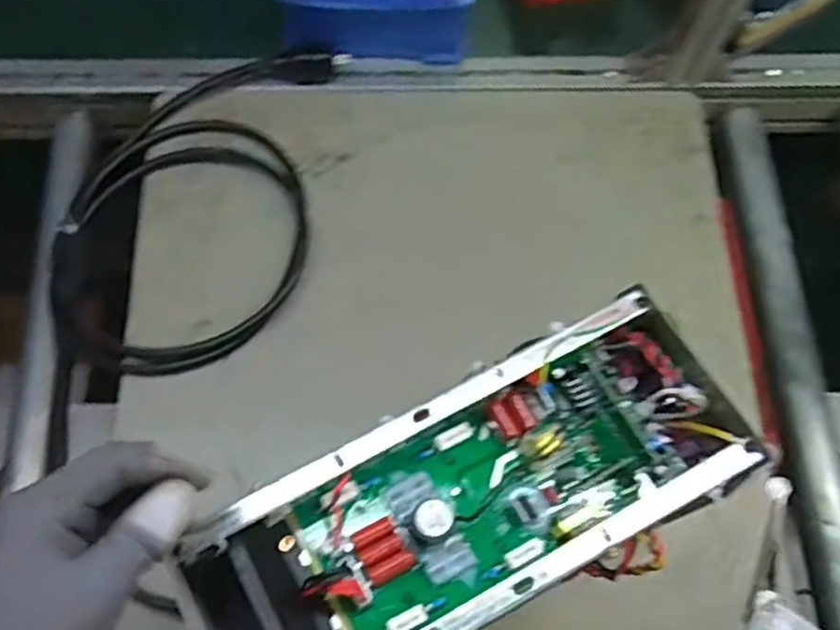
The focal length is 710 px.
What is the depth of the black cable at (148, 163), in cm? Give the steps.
Edges: (202, 78), (202, 367)
Physical size ≈ 30.0 cm
Apparent size = 367 - 78 = 289 px
Distance from the camera = focal length × physical size / apparent size = 710 × 30.0 / 289 = 73.7 cm
